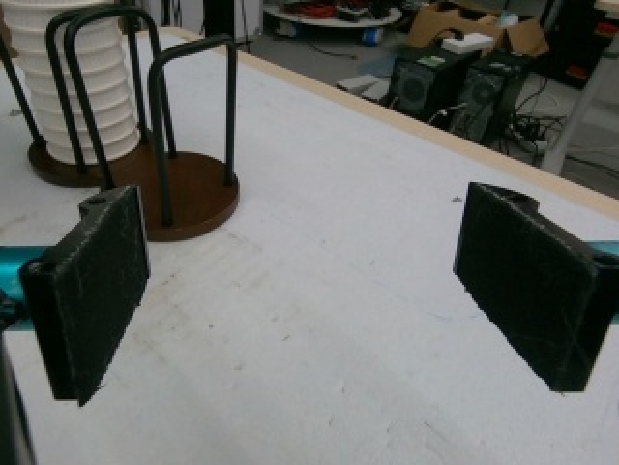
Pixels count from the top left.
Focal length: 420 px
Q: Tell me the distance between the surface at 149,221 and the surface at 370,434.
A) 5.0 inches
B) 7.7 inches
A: B
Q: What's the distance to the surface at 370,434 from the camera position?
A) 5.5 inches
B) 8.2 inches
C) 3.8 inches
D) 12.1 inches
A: B
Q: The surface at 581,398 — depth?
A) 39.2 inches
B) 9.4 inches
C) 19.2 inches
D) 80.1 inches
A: B
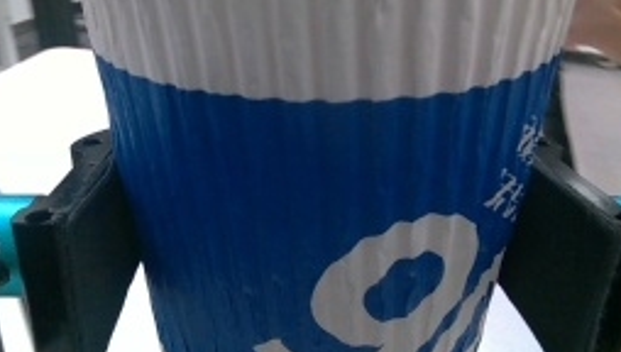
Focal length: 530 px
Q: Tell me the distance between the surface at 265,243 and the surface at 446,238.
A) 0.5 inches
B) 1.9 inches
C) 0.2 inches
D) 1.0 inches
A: D
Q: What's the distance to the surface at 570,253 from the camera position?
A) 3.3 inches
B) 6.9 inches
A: A
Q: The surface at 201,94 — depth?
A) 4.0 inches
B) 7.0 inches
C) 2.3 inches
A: C
